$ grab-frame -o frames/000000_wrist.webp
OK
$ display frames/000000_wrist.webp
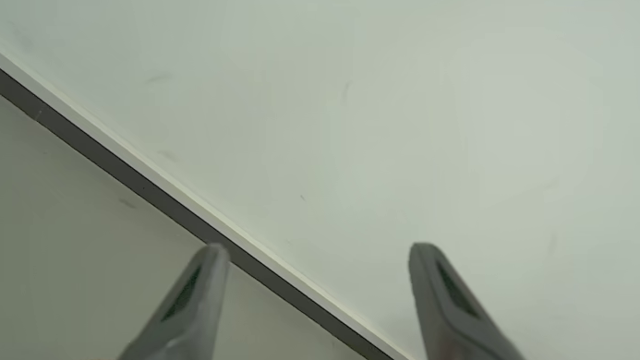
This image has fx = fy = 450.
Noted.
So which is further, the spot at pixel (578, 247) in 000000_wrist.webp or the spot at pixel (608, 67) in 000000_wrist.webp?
the spot at pixel (578, 247) in 000000_wrist.webp
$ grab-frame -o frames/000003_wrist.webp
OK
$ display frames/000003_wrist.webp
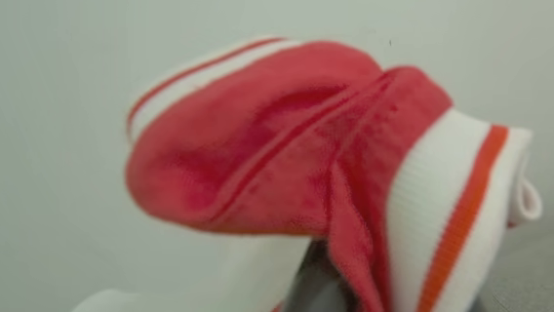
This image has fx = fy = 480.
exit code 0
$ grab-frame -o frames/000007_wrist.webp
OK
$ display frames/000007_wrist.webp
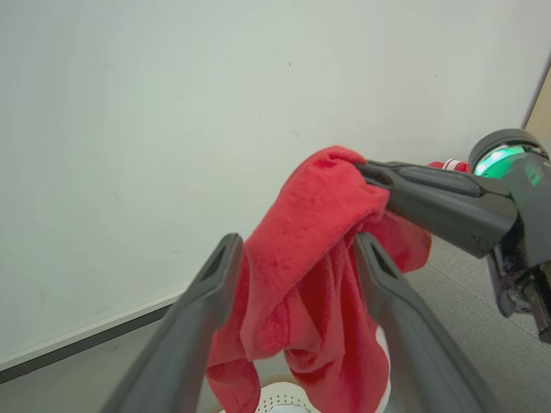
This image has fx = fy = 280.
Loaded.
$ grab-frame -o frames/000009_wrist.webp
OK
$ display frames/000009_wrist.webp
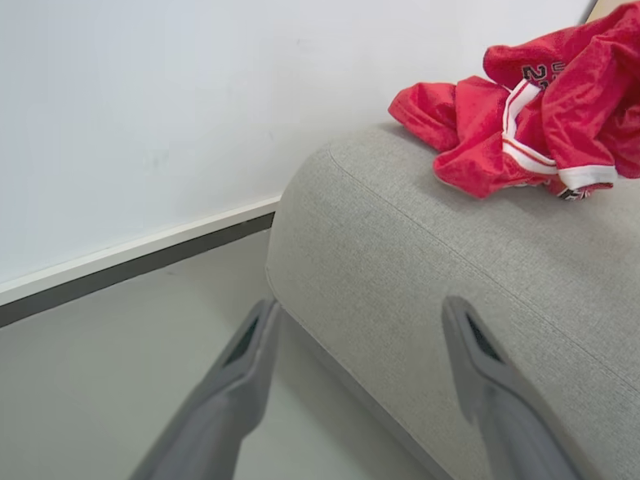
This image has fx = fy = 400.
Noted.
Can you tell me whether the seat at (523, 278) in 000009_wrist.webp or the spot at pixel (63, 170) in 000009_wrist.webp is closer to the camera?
the seat at (523, 278) in 000009_wrist.webp
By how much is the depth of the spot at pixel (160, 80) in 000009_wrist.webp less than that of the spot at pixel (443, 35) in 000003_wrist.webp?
162 millimetres
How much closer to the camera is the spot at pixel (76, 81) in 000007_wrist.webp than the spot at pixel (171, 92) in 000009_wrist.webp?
80 millimetres
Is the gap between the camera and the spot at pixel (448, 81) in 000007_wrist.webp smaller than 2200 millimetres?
yep
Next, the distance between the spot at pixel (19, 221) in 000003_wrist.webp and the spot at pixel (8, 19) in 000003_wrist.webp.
223 millimetres
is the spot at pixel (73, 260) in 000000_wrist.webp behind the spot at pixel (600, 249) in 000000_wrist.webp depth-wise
nope
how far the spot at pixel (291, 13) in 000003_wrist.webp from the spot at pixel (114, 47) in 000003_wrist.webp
209 millimetres
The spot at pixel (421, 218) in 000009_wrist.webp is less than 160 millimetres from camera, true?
nope
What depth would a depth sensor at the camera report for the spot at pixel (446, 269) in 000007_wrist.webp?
462 millimetres
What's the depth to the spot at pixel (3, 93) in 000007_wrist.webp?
444 millimetres
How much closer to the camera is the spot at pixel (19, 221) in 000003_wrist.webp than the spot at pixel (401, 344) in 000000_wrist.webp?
317 millimetres
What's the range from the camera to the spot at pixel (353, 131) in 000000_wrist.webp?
680 millimetres
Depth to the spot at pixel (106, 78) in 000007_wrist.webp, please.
498 millimetres
